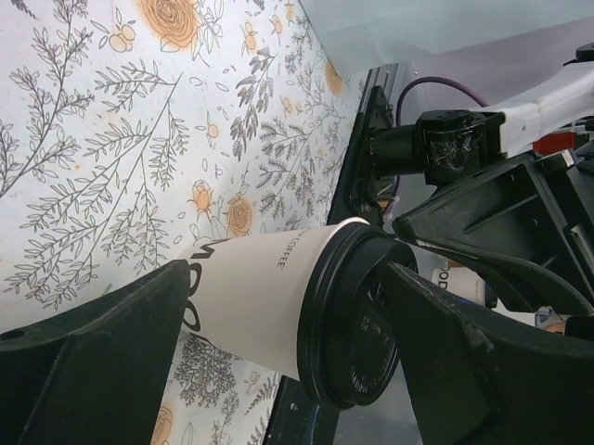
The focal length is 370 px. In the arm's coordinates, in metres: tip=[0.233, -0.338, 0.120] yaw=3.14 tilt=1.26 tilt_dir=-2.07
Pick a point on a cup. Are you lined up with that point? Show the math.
Cup: pixel (261, 297)
Where the gripper would land if it went straight down: (286, 269)
Offset right in the picture ≈ 0.005 m (measured parallel to the ground, though from here the point appears left of the landing spot)
Offset up in the picture ≈ -0.012 m
Picture right, in the arm's axes = (cos(yaw), sin(yaw)) = (cos(3.14), sin(3.14)) = (-1.000, 0.002)
Picture up, in the arm's axes = (-sin(yaw), cos(yaw)) = (-0.002, -1.000)
Move = offset right × picture right + offset up × picture up = 0.005 × (-1.000, 0.002) + (-0.012) × (-0.002, -1.000) = (-0.005, 0.012) m
New position = tip + move = (0.233, -0.338) + (-0.005, 0.012) = (0.228, -0.326) m
Distance to move = √((-0.005)² + 0.012²) = 0.013 m
Lined up (within 0.02 m)? 0.013 < 0.02, so yes
